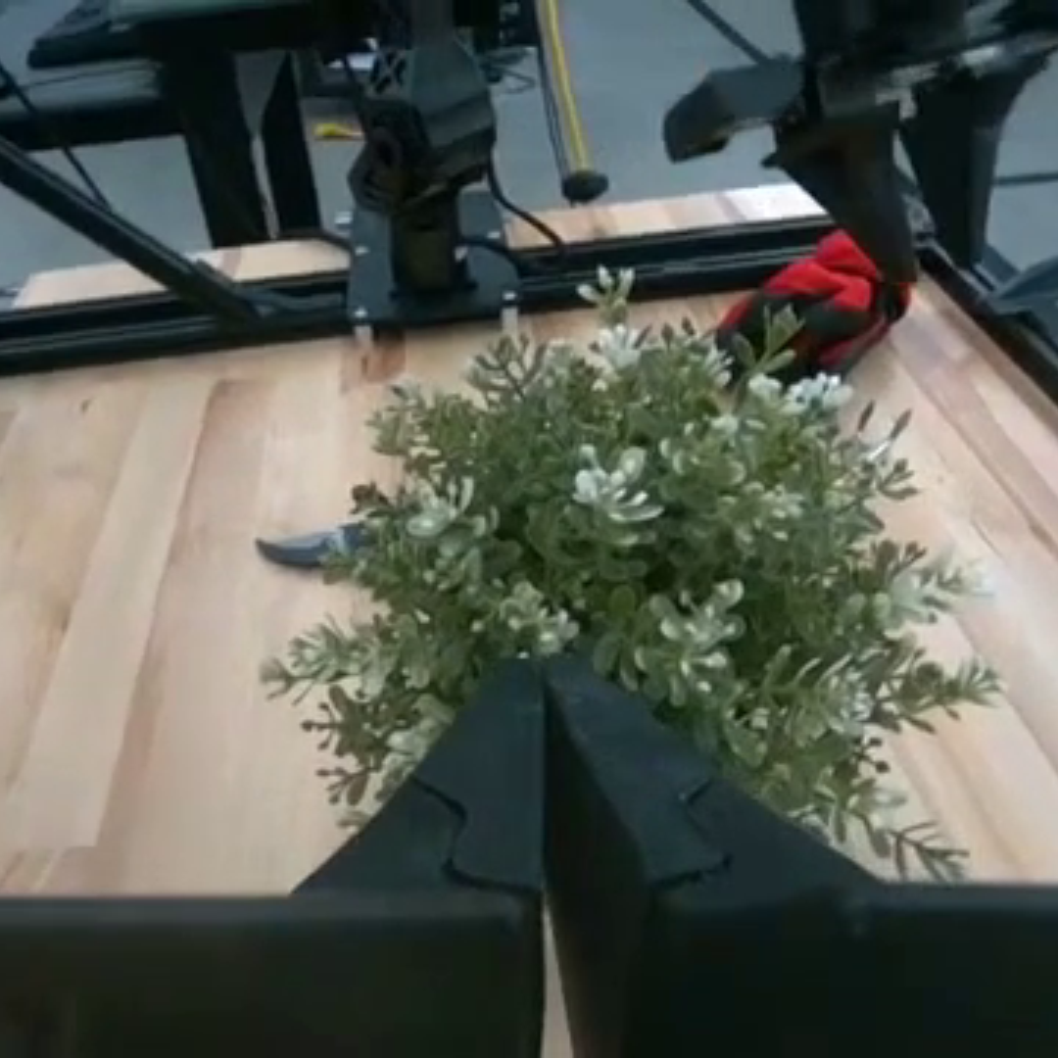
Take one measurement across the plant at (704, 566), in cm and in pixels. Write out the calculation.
Actual span ≈ 16.2 cm
Opposite edges: (367, 528), (960, 595)
Apparent span = sqrt((960 - 367)^2 + (595 - 528)^2) = 597 px
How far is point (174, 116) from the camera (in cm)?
109.1
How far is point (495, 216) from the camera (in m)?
0.740
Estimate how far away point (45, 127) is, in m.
1.067
